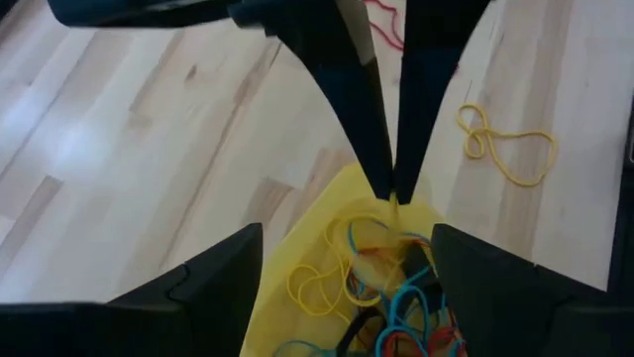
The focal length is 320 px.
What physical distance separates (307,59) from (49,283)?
13.93 inches

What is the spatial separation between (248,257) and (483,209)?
0.27m

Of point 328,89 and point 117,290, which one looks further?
point 117,290

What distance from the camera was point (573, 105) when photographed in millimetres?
323

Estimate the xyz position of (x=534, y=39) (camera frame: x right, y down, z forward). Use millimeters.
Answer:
(237, -158, 350)

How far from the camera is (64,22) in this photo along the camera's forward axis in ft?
0.30

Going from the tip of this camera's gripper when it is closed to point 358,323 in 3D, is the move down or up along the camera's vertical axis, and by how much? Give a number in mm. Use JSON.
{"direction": "down", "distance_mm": 96}

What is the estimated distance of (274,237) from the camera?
30.2 cm

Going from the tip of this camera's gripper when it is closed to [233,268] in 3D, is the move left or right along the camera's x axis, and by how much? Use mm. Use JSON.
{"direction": "left", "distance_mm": 31}

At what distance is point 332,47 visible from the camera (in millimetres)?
88

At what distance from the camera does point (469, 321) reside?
0.08m

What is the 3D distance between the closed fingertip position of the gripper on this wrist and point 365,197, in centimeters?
20.1

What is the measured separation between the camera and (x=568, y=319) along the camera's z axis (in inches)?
2.16

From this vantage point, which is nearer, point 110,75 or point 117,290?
point 117,290

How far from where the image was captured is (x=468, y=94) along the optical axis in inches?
13.14

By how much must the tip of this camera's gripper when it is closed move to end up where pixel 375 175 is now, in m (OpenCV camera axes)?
(0.009, -0.022, 0.003)

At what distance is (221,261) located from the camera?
7.5 centimetres

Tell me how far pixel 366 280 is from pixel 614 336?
0.24 m

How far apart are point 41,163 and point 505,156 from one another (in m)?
0.48

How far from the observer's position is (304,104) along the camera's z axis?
0.34 metres

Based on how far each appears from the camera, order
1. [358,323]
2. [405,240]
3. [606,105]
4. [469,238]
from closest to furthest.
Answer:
1. [469,238]
2. [358,323]
3. [405,240]
4. [606,105]

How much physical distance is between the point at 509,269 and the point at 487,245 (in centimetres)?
1.5

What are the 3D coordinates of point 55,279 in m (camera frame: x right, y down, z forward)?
(-0.251, 0.092, 0.302)

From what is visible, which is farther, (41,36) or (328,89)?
(41,36)

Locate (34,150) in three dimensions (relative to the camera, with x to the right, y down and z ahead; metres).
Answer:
(-0.310, -0.035, 0.345)

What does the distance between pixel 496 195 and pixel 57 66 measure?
505 millimetres

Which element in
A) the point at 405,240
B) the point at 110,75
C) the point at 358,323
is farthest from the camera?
the point at 110,75
